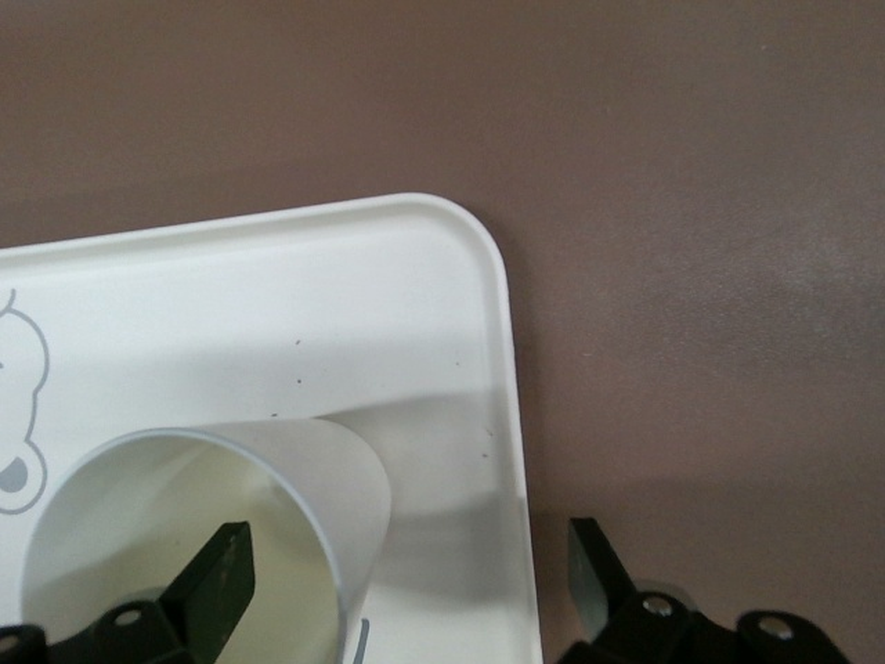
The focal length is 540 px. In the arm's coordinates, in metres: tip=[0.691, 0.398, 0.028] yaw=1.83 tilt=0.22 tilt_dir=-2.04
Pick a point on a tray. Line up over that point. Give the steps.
Tray: pixel (357, 314)
Going straight down, the gripper lands at: (410, 529)
Gap right in the picture ≈ -0.024 m
Gap up in the picture ≈ 0.069 m
Picture right, in the arm's axes = (cos(yaw), sin(yaw)) = (cos(1.83), sin(1.83)) = (-0.256, 0.967)
Picture up, in the arm's axes = (-sin(yaw), cos(yaw)) = (-0.967, -0.256)
Move = gap right × picture right + gap up × picture up = -0.024 × (-0.256, 0.967) + 0.069 × (-0.967, -0.256) = (-0.061, -0.041) m
Goal = tip + move = (0.691, 0.398) + (-0.061, -0.041) = (0.630, 0.357) m
Length of the move = √((-0.061)² + (-0.041)²) = 0.073 m
Lined up already (within 0.02 m)? 0.073 ≥ 0.02, so no
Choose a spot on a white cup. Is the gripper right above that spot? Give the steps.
White cup: pixel (130, 515)
Going straight down, the gripper lands at: (410, 529)
Gap right in the picture ≈ -0.071 m
Gap up in the picture ≈ 0.012 m
Picture right, in the arm's axes = (cos(yaw), sin(yaw)) = (cos(1.83), sin(1.83)) = (-0.256, 0.967)
Picture up, in the arm's axes = (-sin(yaw), cos(yaw)) = (-0.967, -0.256)
Move = gap right × picture right + gap up × picture up = -0.071 × (-0.256, 0.967) + 0.012 × (-0.967, -0.256) = (0.007, -0.072) m
Goal = tip + move = (0.691, 0.398) + (0.007, -0.072) = (0.698, 0.326) m
Length of the move = √(0.007² + (-0.072)²) = 0.072 m
Lined up (within 0.02 m)? 0.072 ≥ 0.02, so no
